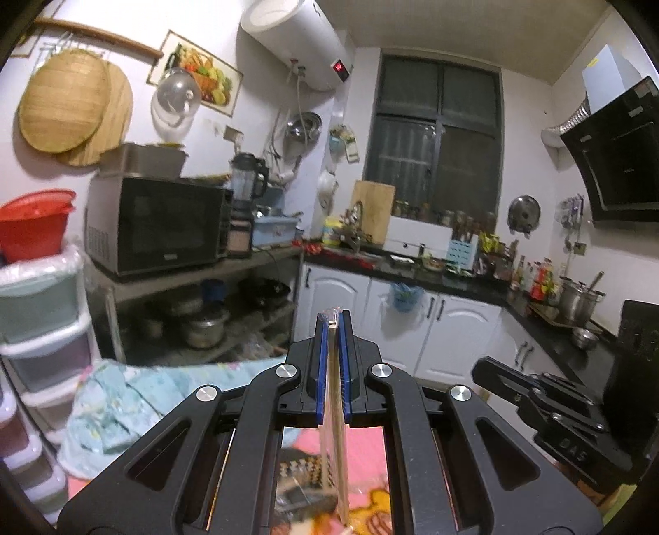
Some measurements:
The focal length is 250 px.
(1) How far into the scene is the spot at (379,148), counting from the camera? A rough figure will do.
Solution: I'd say 203 centimetres.
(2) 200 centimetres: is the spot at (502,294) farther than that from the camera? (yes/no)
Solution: No
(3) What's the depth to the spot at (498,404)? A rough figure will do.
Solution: Around 90 centimetres.
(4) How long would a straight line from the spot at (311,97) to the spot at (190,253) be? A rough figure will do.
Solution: Straight line: 156 centimetres.
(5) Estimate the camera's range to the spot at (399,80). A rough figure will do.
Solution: The spot at (399,80) sits about 183 centimetres away.
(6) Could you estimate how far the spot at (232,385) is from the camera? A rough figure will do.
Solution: About 55 centimetres from the camera.
